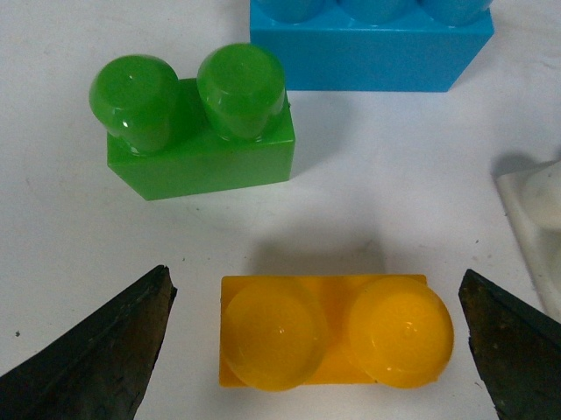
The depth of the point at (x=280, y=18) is 12.7 cm.
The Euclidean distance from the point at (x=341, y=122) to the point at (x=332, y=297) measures 9.3 cm.
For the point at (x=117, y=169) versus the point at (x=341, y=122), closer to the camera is the point at (x=117, y=169).
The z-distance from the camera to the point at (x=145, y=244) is 14.3 cm.
